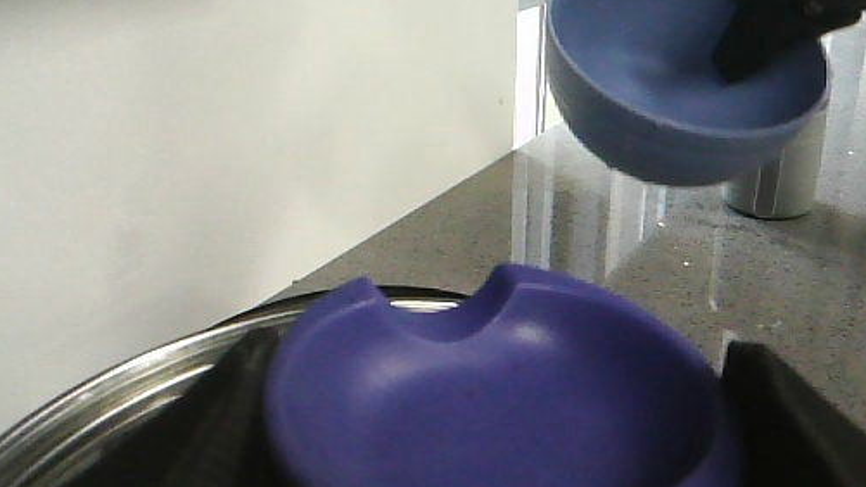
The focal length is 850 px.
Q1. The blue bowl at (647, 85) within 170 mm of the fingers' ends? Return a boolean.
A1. False

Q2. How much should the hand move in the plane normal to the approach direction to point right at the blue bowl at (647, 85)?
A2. Right by 81 mm, then down by 56 mm

